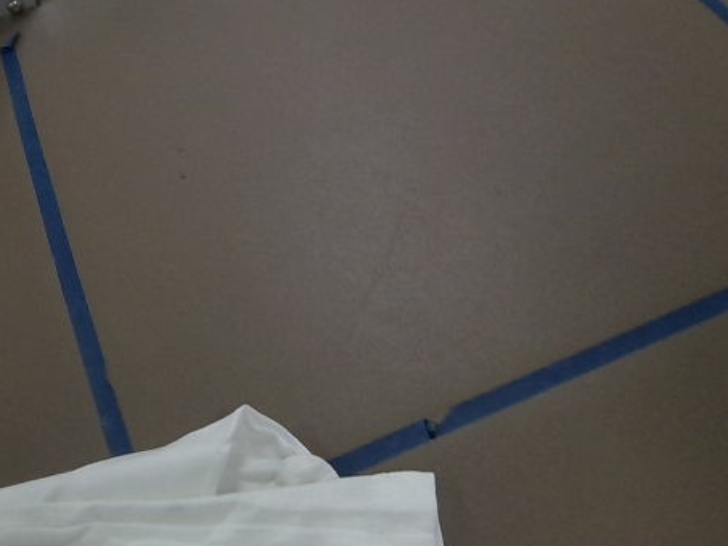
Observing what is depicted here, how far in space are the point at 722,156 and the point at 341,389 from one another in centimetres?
22.7

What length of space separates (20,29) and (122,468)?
1.072 ft

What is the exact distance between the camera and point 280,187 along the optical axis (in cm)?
39.3

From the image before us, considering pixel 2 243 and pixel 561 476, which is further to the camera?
pixel 2 243

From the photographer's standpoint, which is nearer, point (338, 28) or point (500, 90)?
point (500, 90)

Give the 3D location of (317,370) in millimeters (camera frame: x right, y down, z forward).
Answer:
(-21, 44, 331)

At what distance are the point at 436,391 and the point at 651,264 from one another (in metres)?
0.12

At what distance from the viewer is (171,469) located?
0.985 ft

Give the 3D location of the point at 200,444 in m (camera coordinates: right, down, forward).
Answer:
(-0.069, 0.073, 0.308)

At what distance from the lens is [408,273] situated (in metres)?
0.36

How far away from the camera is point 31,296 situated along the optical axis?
0.36 metres

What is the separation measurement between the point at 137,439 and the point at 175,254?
9.9 centimetres

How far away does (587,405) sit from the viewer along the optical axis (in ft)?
1.04

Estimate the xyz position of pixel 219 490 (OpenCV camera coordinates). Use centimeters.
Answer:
(-5.8, 8.8, 29.4)

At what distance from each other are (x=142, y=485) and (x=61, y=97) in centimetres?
26.0

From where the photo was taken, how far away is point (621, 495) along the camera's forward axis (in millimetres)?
295

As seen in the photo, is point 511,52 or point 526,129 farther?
point 511,52

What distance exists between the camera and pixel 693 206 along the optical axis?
37.3 centimetres

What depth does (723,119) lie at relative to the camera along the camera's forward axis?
40.4 cm

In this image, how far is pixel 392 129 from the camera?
41.2 cm

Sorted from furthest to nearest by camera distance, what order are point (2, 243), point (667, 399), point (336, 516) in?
point (2, 243)
point (667, 399)
point (336, 516)

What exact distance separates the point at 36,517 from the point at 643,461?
0.810 ft

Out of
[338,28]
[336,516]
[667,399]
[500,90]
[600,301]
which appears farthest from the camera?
[338,28]
